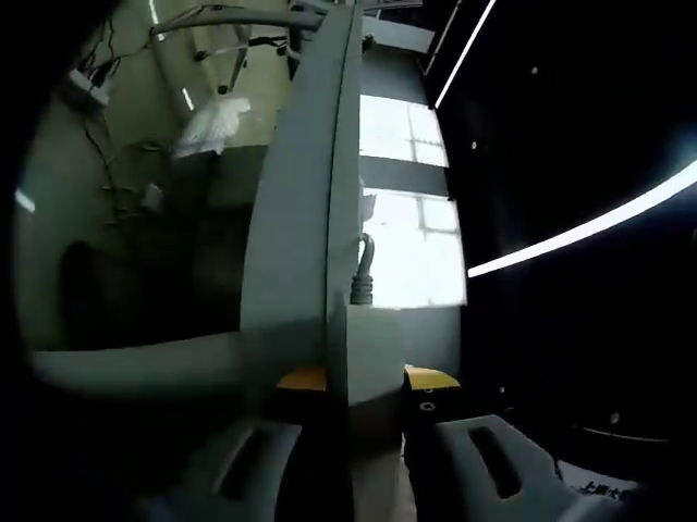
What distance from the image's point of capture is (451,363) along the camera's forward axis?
3.10m

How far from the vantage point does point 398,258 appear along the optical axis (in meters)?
3.30

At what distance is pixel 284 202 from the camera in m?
0.18

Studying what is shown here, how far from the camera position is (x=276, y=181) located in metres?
0.18

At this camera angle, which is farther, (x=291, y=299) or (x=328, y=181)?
(x=328, y=181)

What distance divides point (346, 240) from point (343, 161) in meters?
0.07

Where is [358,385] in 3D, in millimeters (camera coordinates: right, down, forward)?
(-2, 56, 92)

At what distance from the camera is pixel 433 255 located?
338.4 cm

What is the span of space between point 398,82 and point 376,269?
455.5 cm

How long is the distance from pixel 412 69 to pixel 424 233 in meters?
4.88

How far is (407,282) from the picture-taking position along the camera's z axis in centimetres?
324.7

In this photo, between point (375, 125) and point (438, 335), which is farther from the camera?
point (375, 125)

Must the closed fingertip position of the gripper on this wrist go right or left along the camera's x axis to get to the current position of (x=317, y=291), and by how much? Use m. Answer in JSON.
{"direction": "left", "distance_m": 0.031}

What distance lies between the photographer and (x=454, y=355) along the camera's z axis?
3131mm

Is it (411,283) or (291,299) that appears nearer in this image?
(291,299)

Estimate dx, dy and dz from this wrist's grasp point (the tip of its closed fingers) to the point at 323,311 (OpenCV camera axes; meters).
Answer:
(-0.026, -0.014, 0.038)

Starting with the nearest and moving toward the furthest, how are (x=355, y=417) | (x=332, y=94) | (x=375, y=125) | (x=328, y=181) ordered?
1. (x=355, y=417)
2. (x=328, y=181)
3. (x=332, y=94)
4. (x=375, y=125)

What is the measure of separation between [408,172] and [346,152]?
374.8cm

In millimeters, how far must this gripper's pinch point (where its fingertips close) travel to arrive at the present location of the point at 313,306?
54

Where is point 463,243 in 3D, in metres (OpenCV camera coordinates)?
(1.601, -0.298, 3.442)

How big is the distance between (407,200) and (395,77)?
3.61 meters

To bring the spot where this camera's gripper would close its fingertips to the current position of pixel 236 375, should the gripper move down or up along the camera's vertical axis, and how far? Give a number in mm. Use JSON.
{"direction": "down", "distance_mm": 38}

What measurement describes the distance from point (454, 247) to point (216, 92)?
140.47 inches

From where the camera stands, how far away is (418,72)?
14.577 ft

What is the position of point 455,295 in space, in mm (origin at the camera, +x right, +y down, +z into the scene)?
(1418, 521, 3317)

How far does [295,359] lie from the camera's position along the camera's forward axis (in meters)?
0.15

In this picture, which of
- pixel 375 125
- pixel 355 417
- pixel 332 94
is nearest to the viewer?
pixel 355 417
